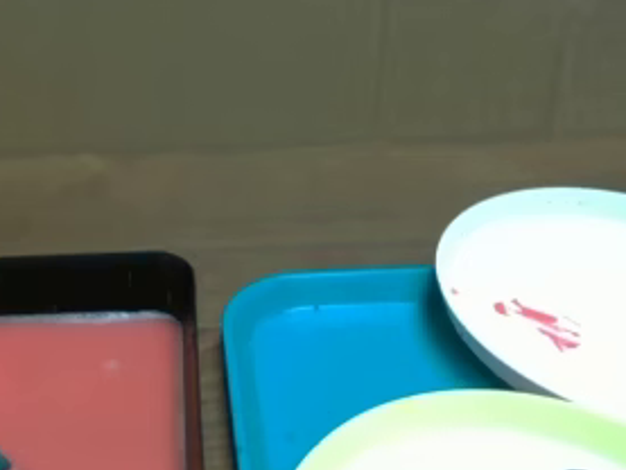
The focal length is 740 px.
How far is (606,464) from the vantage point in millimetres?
328

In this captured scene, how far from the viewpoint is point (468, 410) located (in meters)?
0.337

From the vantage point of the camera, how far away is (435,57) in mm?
615

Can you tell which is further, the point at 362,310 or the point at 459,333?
the point at 362,310

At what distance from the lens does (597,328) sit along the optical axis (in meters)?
0.407

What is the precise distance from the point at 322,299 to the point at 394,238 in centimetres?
9.3

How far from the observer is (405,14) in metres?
0.594

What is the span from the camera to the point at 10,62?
1.804 ft

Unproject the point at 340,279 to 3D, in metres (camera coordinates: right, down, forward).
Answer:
(0.014, 0.025, 0.430)

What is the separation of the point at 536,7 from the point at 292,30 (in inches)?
7.53

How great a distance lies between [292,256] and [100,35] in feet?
0.794

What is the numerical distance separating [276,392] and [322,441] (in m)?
0.059

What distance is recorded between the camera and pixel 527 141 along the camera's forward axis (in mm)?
647

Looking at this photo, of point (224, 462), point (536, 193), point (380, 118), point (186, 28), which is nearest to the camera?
point (224, 462)

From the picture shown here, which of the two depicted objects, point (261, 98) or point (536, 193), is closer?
point (536, 193)

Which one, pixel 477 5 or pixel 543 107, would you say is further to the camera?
pixel 543 107

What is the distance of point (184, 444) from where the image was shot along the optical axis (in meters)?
0.319

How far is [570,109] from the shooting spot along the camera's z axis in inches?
25.97

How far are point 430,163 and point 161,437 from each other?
1.153 ft

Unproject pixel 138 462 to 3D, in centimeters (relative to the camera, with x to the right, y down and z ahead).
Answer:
(-7.5, 9.8, 30.8)

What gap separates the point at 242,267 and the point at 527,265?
163 millimetres

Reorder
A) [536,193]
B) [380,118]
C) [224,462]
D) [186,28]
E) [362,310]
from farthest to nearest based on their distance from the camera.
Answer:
[380,118]
[186,28]
[536,193]
[362,310]
[224,462]

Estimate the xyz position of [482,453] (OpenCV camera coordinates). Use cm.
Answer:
(7.1, 9.4, 33.2)
